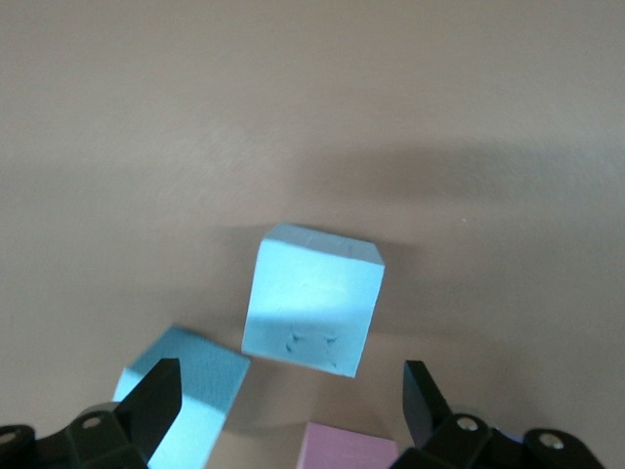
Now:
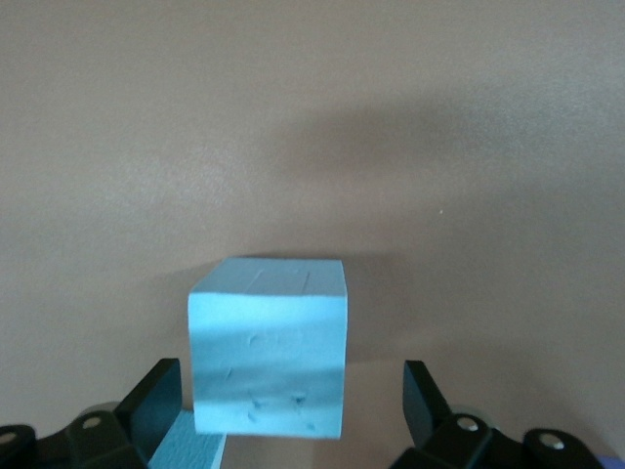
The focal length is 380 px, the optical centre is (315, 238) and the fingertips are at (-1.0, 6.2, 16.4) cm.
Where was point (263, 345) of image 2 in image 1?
[311, 291]
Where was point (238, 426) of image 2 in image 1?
[276, 352]
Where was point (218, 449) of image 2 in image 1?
[239, 379]
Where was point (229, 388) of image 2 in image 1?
[276, 320]
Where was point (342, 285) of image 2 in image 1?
[379, 259]
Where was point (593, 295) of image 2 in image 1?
[574, 312]
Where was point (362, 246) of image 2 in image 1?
[393, 235]
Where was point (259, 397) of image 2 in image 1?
[298, 332]
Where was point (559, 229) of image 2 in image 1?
[557, 252]
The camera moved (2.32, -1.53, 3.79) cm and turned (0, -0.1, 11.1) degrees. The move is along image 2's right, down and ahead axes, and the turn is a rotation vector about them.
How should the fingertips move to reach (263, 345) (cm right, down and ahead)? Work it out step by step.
In image 1: (311, 291)
Lens distortion: small
With the camera's turn undone = (311, 291) rotated by (0, 0.1, -11.1) degrees = (322, 291)
Shift in x = 322 − 263 = 59 px
Pixels from centre = 322 − 315 = 7 px
Depth = (focal length × move right − pixels from centre × move ahead) / shift = (380 × 2.32 − 7 × 3.79) / 59 = (881.6 − 26.53) / 59 = 855.07 / 59 = 14.5 cm
Right of the camera = (x − centre x) × depth / focal length = (263 − 315) × 14.5 / 380 = -2.0 cm
Down from the camera = (y − centre y) × depth / focal length = (345 − 238) × 14.5 / 380 = 4.1 cm
From the fingertips = (right, down, depth) − fingertips = (-2.0, 4.1, 14.5) − (-1.0, 6.2, 16.4) = (-1.0, -2.1, -1.9) cm
Would closing now pinch that exact spot? no
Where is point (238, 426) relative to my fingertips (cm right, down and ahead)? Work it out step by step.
In image 1: (276, 352)
Lens distortion: small
With the camera's turn undone = (276, 352) rotated by (0, 0.1, -11.1) degrees = (299, 357)
Shift in y = 357 − 426 = -69 px
Pixels from centre = 357 − 238 = 119 px
Depth = (focal length × move down − pixels from centre × move ahead) / shift = (380 × (-1.53) − 119 × 3.79) / (-69) = (-581.4 − 451.01) / (-69) = -1032.41 / (-69) = 15.0 cm
Right of the camera = (x − centre x) × depth / focal length = (238 − 315) × 15.0 / 380 = -3.0 cm
Down from the camera = (y − centre y) × depth / focal length = (426 − 238) × 15.0 / 380 = 7.4 cm
From the fingertips = (right, down, depth) − fingertips = (-3.0, 7.4, 15.0) − (-1.0, 6.2, 16.4) = (-2.0, 1.2, -1.4) cm
Would closing now pinch that exact spot? maybe
